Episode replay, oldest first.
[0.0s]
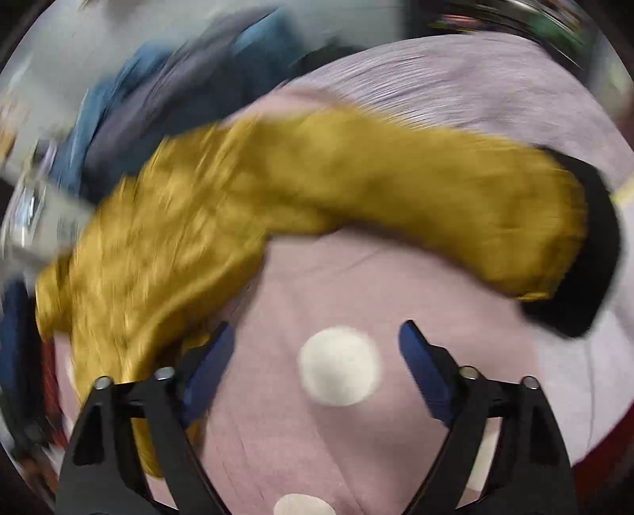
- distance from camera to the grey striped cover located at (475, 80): 199 mm
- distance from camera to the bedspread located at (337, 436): 152 mm
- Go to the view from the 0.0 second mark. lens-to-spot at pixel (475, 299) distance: 158 mm
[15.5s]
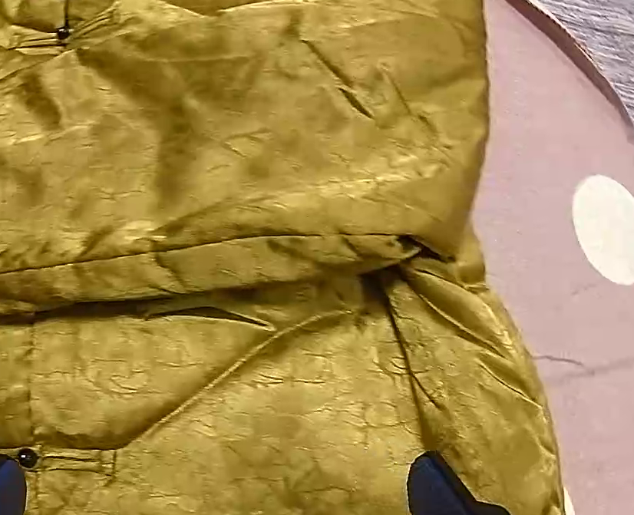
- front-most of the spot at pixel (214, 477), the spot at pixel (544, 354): the spot at pixel (214, 477)
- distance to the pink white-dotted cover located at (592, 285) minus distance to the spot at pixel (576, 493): 38 mm
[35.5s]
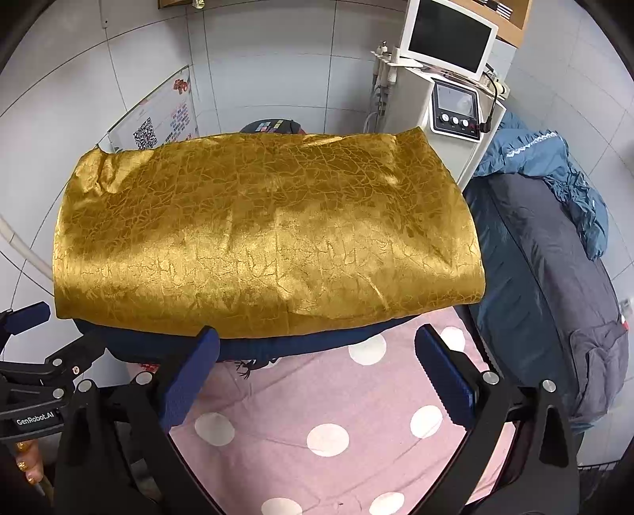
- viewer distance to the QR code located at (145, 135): 621 mm
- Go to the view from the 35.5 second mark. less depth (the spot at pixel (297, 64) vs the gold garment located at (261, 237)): the gold garment located at (261, 237)
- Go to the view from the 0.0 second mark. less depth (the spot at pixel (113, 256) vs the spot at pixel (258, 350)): the spot at pixel (258, 350)
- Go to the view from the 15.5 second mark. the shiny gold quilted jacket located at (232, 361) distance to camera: 187 mm
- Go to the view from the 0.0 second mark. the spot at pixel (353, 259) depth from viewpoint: 197 mm
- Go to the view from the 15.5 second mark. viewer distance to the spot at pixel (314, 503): 169 mm
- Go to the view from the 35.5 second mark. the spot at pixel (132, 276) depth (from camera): 172 mm
